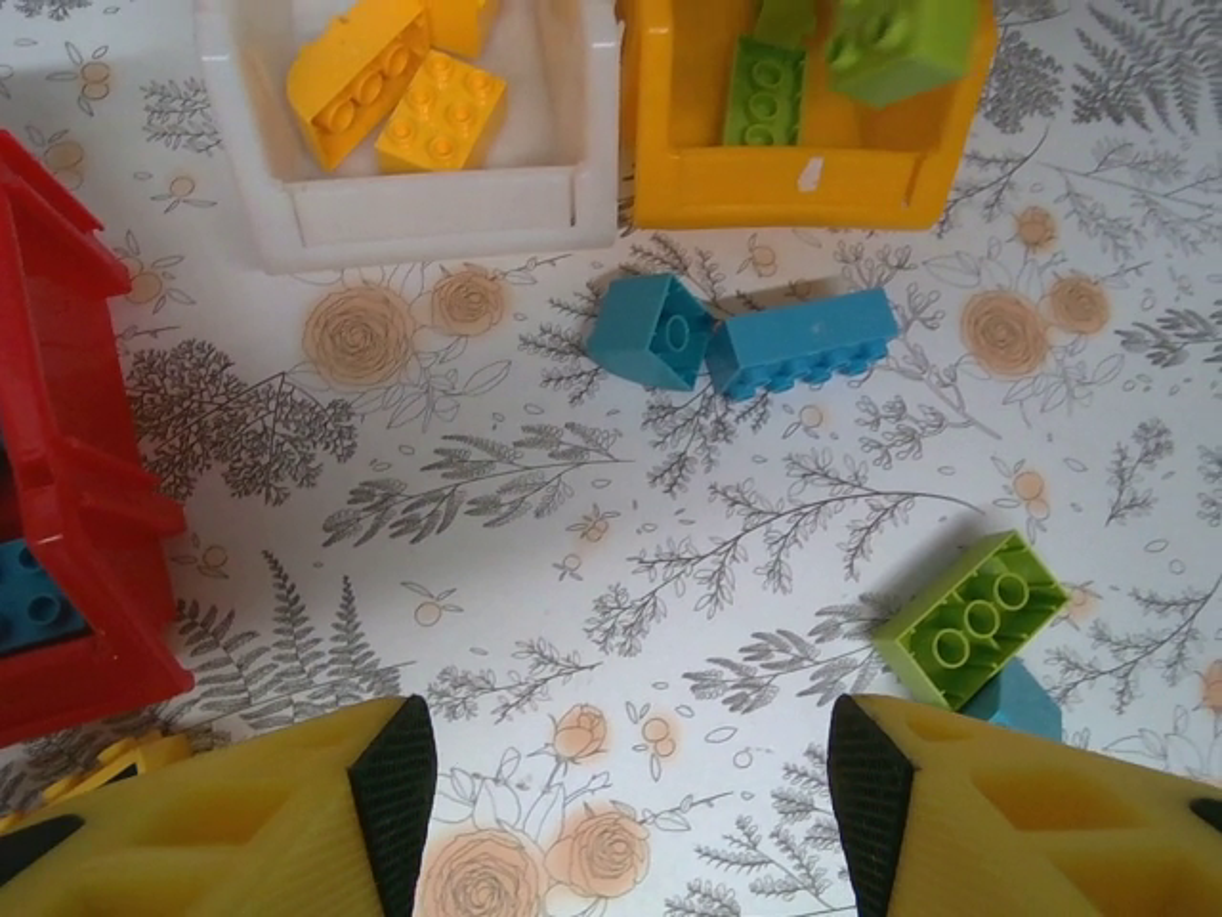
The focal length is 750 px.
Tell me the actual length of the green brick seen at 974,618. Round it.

0.07 m.

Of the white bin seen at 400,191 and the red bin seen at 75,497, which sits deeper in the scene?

The white bin.

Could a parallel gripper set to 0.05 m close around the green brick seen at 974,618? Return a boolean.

True

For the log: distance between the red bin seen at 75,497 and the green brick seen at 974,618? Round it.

0.28 m.

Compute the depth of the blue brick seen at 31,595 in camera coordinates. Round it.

0.22 m.

